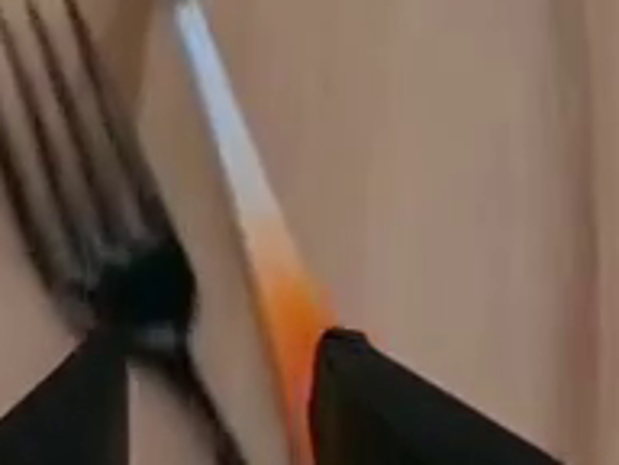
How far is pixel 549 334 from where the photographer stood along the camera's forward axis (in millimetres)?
176

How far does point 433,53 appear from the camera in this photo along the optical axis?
18.7 cm

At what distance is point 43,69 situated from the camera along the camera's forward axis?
0.540 feet

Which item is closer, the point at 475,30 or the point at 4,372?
the point at 4,372

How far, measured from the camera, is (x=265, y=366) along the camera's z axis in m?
0.16

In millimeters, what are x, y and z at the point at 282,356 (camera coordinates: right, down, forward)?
(-5, 19, 161)

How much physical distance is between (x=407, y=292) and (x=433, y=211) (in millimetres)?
15

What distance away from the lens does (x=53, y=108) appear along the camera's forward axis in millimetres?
163

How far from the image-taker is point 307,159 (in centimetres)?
17.3

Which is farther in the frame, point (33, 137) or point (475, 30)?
point (475, 30)

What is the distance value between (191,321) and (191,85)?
0.04 metres

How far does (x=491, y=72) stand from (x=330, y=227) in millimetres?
43

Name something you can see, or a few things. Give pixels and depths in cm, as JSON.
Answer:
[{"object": "teal-handled fork", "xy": [88, 237], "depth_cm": 15.7}]

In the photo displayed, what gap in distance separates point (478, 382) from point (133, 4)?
8.2cm

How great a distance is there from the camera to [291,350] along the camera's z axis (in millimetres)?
162

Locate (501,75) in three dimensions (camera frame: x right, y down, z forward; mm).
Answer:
(32, -27, 190)

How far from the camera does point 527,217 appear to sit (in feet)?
0.59
